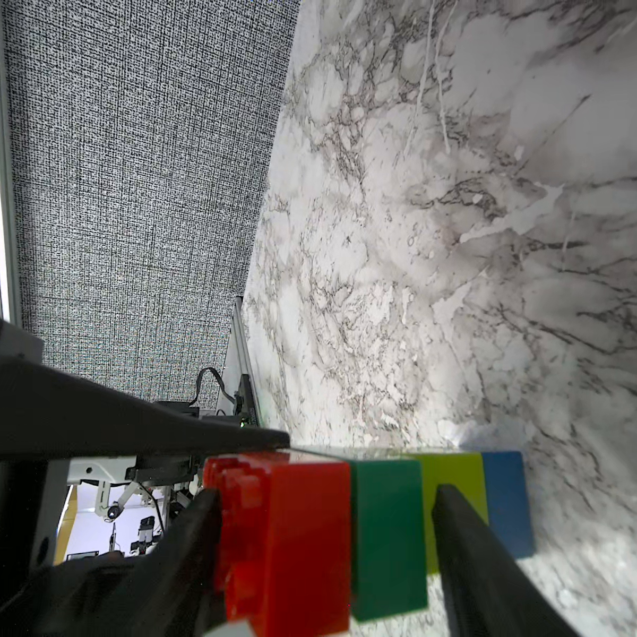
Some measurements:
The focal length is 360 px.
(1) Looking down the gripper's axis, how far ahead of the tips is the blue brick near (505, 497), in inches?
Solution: Approx. 0.8 inches.
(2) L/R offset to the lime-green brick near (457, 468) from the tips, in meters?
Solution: 0.042 meters right.
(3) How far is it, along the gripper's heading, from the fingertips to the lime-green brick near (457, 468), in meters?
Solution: Approx. 0.019 meters.
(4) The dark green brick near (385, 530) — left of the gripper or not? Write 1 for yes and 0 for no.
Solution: 0
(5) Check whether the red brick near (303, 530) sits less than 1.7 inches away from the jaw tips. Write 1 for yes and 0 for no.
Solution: 1
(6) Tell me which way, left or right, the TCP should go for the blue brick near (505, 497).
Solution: Right.
